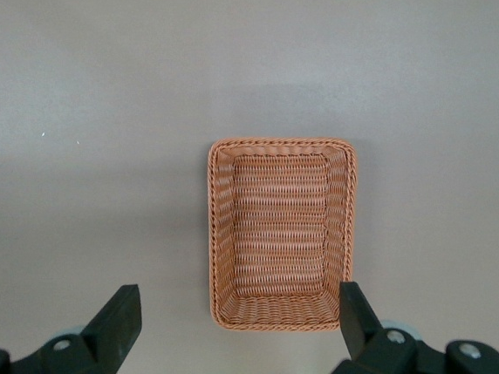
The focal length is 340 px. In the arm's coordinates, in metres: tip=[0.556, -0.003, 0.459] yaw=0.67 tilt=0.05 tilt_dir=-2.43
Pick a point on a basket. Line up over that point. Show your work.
Basket: pixel (283, 193)
Where the gripper would land: (266, 170)
Error right in the picture ~ 0.030 m
Error up in the picture ~ -0.041 m
Picture right, in the arm's axes = (cos(yaw), sin(yaw)) = (cos(0.67), sin(0.67)) = (0.784, 0.621)
Picture up, in the arm's axes = (-sin(yaw), cos(yaw)) = (-0.621, 0.784)
Move = error right * picture right + error up * picture up = 0.030 * (0.784, 0.621) + (-0.041) * (-0.621, 0.784) = (0.049, -0.014) m
New position = tip + move = (0.556, -0.003) + (0.049, -0.014) = (0.605, -0.017) m
Distance to move = sqrt(0.049**2 + (-0.014)**2) = 0.051 m
Already lined up (within 0.02 m)? 0.051 >= 0.02, so no
